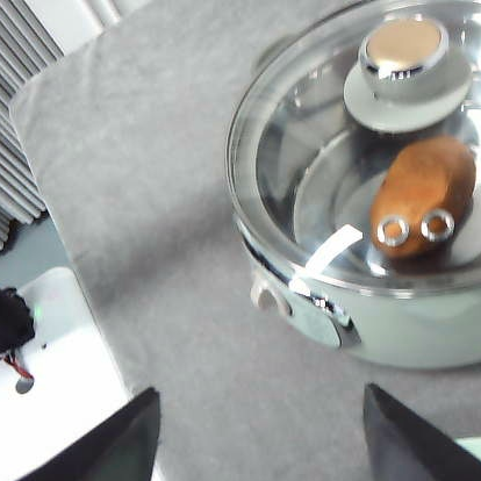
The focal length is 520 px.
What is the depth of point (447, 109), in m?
0.28
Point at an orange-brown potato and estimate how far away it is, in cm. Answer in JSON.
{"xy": [431, 173], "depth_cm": 34.2}
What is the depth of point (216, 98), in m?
0.59
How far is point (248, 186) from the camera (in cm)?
35.4
